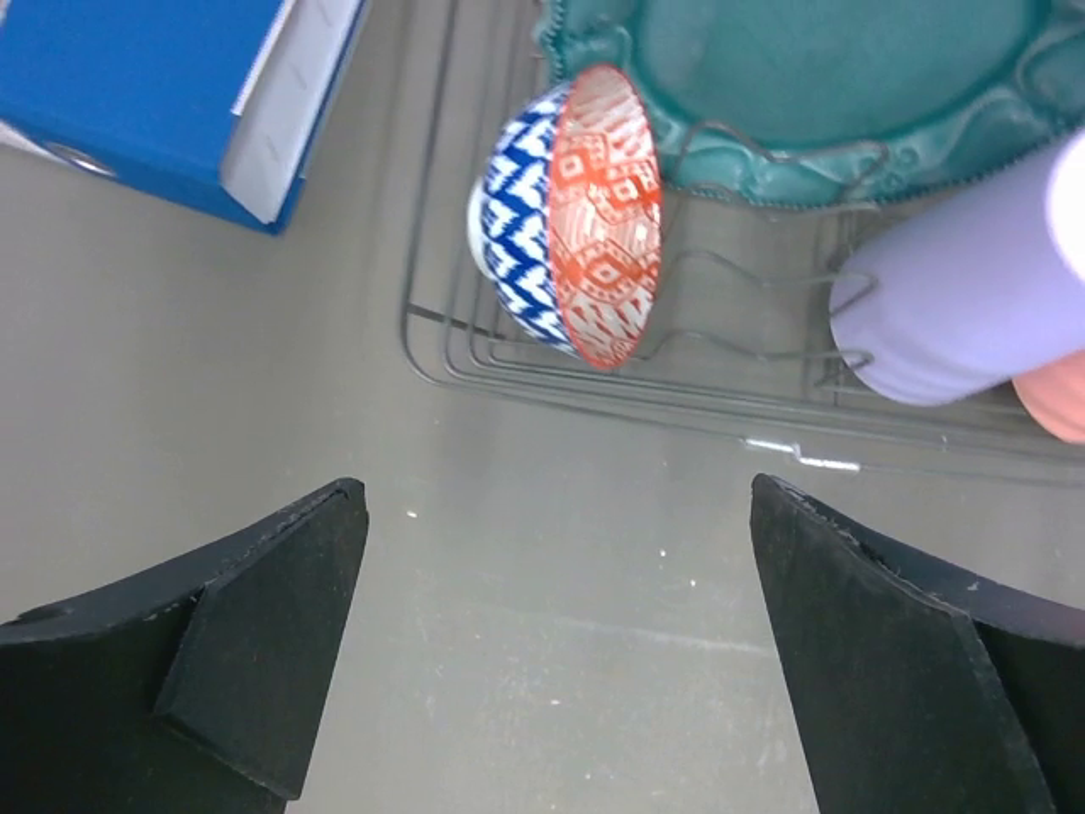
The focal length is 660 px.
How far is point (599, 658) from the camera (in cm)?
33.8
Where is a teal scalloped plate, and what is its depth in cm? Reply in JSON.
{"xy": [850, 100], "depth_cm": 26.6}
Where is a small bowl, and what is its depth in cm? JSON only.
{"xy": [517, 170], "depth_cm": 22.8}
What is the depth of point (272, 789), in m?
0.103
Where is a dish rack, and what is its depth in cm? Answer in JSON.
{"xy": [736, 360], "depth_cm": 34.5}
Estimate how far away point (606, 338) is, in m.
0.287
